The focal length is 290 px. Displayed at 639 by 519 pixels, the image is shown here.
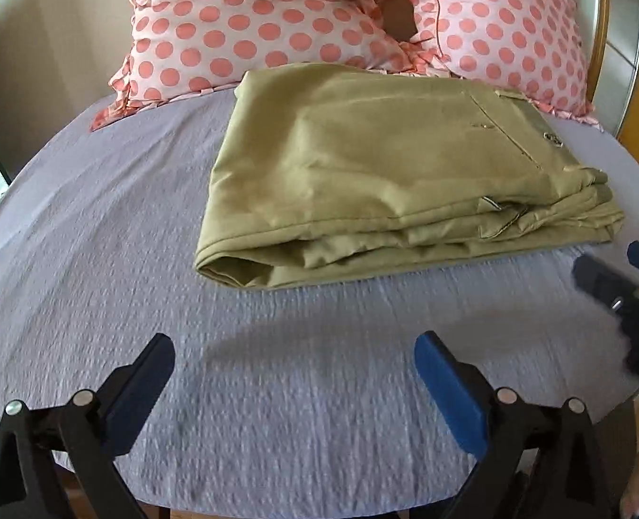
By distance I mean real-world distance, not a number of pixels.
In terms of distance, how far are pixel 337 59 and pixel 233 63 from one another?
141mm

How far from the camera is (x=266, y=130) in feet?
0.633

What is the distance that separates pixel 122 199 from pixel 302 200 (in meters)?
0.150

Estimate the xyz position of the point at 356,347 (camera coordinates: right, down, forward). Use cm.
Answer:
(1.6, 3.7, 12.0)

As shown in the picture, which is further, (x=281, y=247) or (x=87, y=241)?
(x=87, y=241)

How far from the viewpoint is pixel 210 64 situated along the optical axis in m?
0.297

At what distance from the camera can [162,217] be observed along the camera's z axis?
0.169 meters

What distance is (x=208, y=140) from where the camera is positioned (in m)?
0.232

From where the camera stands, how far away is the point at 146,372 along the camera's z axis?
80mm

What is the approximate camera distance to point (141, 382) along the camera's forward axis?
0.076 m

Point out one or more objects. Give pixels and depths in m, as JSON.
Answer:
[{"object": "lilac bed sheet", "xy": [155, 278], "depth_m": 0.138}, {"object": "khaki pants", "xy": [382, 169], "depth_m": 0.162}]

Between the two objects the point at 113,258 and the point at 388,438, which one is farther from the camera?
the point at 113,258

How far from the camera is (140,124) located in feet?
0.902

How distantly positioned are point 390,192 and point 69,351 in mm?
189

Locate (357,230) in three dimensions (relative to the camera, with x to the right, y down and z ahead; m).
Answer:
(0.016, -0.012, 0.124)

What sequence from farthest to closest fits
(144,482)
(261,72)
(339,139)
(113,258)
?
1. (261,72)
2. (339,139)
3. (113,258)
4. (144,482)

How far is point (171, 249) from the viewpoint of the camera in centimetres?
15.0

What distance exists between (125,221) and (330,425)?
0.591 ft
